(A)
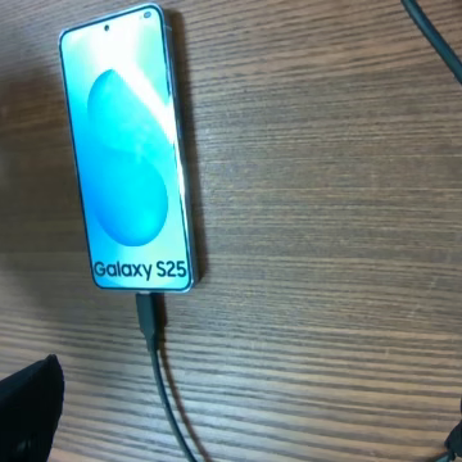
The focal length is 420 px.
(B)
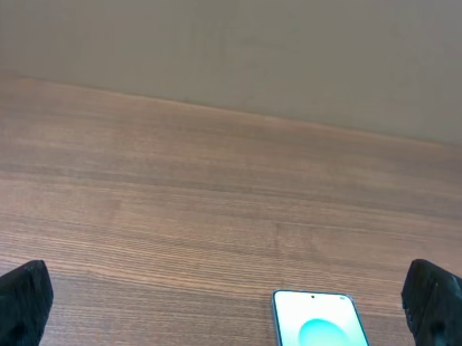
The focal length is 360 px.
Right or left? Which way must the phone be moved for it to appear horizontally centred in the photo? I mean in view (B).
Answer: Left
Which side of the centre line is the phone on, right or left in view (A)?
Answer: Left
